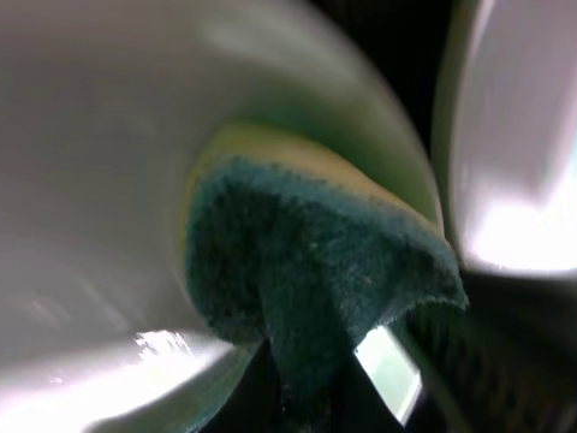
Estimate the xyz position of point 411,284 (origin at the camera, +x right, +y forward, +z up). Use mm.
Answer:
(27, 84, -15)

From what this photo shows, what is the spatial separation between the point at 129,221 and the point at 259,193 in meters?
0.027

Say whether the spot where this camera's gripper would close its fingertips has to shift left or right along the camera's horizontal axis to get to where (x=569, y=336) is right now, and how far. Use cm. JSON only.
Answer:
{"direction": "right", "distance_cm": 4.7}

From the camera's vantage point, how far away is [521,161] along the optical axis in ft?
0.436

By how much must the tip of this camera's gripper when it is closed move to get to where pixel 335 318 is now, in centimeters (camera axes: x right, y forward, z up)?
(0.7, -1.6, 1.3)

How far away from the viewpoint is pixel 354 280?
7.9 centimetres

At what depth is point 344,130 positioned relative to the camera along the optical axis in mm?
93

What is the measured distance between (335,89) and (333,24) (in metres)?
0.013

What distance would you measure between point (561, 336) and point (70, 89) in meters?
0.095

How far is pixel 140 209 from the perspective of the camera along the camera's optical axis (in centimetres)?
8.0

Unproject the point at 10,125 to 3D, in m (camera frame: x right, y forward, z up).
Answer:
(-0.044, 0.062, 0.014)

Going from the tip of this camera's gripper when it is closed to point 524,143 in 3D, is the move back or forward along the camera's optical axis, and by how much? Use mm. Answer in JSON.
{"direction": "forward", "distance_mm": 35}

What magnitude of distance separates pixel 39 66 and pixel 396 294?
0.076 m

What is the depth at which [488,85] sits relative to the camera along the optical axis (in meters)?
0.112

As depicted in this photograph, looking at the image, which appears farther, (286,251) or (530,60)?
(530,60)

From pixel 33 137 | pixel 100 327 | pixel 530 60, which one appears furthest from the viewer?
pixel 530 60

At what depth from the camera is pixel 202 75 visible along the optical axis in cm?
7.5

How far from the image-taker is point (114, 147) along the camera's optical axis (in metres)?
0.072

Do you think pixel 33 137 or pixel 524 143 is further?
pixel 524 143

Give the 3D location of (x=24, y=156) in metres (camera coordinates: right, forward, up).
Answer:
(-0.043, 0.065, 0.010)

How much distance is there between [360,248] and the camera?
0.079 m

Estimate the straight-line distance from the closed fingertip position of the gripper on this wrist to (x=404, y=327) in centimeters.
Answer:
3.0

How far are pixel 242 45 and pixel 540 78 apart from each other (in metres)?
0.099

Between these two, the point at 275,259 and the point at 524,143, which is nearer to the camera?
the point at 275,259

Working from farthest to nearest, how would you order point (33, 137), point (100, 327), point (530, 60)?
1. point (530, 60)
2. point (100, 327)
3. point (33, 137)

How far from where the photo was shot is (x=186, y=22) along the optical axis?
6.9 centimetres
